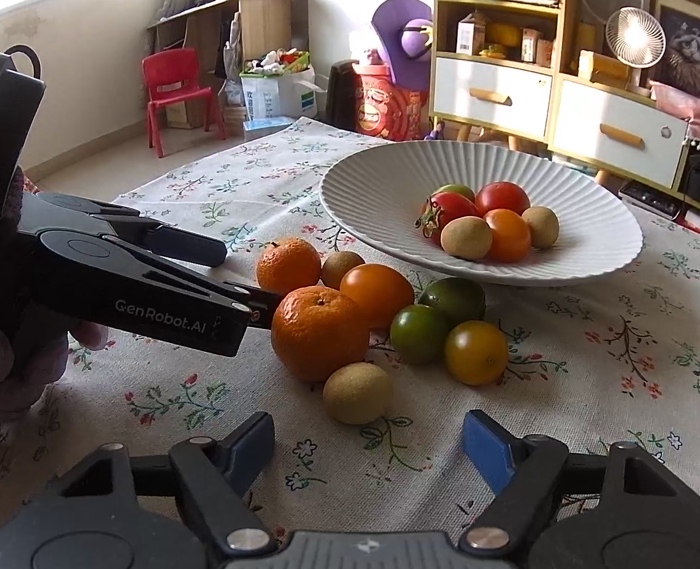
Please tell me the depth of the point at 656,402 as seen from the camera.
14.8 cm
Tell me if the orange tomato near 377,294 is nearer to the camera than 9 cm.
No
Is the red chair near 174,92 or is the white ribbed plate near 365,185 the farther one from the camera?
The red chair
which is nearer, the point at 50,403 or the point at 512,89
The point at 50,403
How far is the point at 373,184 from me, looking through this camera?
28.1 cm
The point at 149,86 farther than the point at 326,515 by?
154.9 cm
